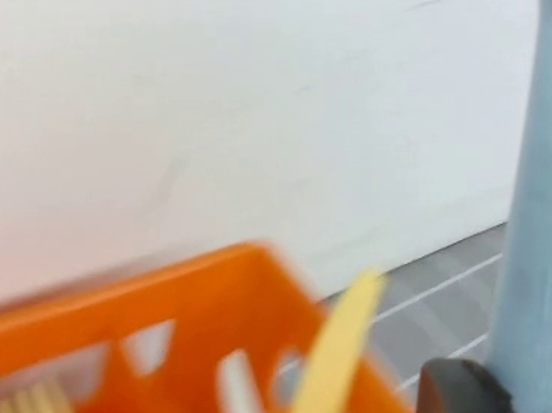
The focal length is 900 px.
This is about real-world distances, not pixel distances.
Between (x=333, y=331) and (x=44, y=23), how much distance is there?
14.9 cm

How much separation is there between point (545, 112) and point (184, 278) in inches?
10.02

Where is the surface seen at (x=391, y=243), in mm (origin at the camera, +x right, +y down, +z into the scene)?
(71, 23, 566)

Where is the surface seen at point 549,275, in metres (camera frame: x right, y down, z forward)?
(0.036, 0.009, 0.123)

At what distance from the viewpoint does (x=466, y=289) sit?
2.033ft

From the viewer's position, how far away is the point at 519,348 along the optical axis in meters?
0.126

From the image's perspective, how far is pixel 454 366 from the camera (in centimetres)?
11.3

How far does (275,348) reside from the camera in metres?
0.369

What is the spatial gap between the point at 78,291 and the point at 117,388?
6.7 centimetres

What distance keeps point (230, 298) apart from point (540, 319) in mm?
261

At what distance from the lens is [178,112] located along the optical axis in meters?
0.389

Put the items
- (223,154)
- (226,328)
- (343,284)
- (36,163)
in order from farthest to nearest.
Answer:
1. (343,284)
2. (223,154)
3. (226,328)
4. (36,163)

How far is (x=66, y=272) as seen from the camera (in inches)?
15.71

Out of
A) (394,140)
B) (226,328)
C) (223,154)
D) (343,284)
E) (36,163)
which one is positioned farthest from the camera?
(343,284)

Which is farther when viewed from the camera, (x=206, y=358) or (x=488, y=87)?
(x=488, y=87)

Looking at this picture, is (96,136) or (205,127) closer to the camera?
(96,136)

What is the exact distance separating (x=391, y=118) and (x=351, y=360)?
21.4 centimetres

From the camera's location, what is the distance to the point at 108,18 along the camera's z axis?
1.096 ft

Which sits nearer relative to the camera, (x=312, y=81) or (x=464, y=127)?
(x=312, y=81)

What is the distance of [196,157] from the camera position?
1.361 ft

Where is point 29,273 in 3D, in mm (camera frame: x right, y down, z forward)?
(-107, 29, 385)

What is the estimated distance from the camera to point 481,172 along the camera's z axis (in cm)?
58.0

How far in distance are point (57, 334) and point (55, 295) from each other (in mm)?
74
